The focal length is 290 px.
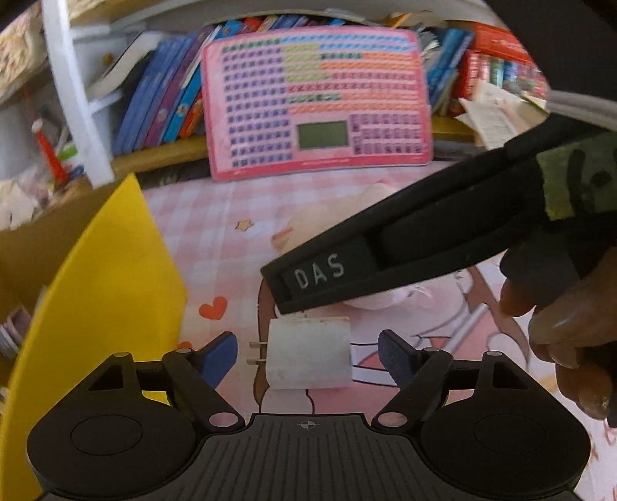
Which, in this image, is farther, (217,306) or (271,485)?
(217,306)

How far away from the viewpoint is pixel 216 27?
31.1 cm

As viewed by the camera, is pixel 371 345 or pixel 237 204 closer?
pixel 371 345

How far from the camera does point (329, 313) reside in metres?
0.21

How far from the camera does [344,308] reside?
0.701 ft

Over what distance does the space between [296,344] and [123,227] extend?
125mm

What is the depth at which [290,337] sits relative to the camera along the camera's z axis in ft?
0.55

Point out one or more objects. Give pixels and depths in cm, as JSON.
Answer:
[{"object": "white charger plug", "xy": [309, 353], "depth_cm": 16.0}]

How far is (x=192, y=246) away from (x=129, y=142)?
323 millimetres

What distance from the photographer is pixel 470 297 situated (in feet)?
0.69

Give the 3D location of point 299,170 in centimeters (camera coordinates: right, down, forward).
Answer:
(-1.3, -12.9, 37.5)

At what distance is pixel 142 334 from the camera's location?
0.501 ft

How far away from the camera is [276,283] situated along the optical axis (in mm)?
87

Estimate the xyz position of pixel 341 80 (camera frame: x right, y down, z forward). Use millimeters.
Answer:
(44, -252, 332)

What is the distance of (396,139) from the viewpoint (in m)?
0.36

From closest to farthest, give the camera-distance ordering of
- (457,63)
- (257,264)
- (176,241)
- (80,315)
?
(80,315), (257,264), (176,241), (457,63)

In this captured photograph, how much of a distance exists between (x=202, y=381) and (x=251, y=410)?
10.2 cm

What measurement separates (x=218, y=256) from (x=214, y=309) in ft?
0.21
